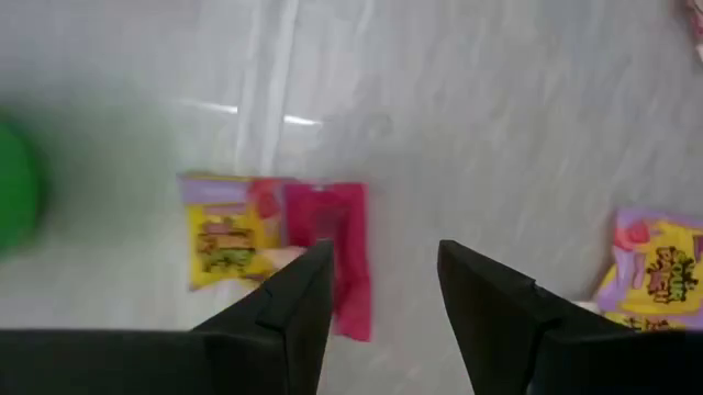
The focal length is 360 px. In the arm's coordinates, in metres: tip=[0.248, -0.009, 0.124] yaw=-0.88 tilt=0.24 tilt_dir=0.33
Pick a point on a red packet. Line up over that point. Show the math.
Red packet: at (353, 234)
Going straight down, the gripper lands at: (354, 206)
Gap right in the picture ~ 0.000 m
Gap up in the picture ~ -0.018 m
Picture right, in the arm's axes = (cos(yaw), sin(yaw)) = (cos(-0.88), sin(-0.88)) = (0.637, -0.771)
Picture up, in the arm's axes = (-sin(yaw), cos(yaw)) = (0.771, 0.637)
Move = gap right * picture right + gap up * picture up = 0.000 * (0.637, -0.771) + (-0.018) * (0.771, 0.637) = (-0.014, -0.011) m
New position = tip + move = (0.248, -0.009) + (-0.014, -0.011) = (0.234, -0.020) m
Distance to move = sqrt((-0.014)**2 + (-0.011)**2) = 0.018 m
Lined up already (within 0.02 m)? 0.018 < 0.02, so yes
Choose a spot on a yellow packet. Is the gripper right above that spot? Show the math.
Yellow packet: at (225, 229)
Going straight down, the gripper lands at: (354, 206)
Gap right in the picture ~ -0.080 m
Gap up in the picture ~ -0.012 m
Picture right, in the arm's axes = (cos(yaw), sin(yaw)) = (cos(-0.88), sin(-0.88)) = (0.637, -0.771)
Picture up, in the arm's axes = (-sin(yaw), cos(yaw)) = (0.771, 0.637)
Move = gap right * picture right + gap up * picture up = -0.080 * (0.637, -0.771) + (-0.012) * (0.771, 0.637) = (-0.060, 0.054) m
New position = tip + move = (0.248, -0.009) + (-0.060, 0.054) = (0.188, 0.045) m
Distance to move = sqrt((-0.060)**2 + 0.054**2) = 0.081 m
Lined up (within 0.02 m)? 0.081 >= 0.02, so no
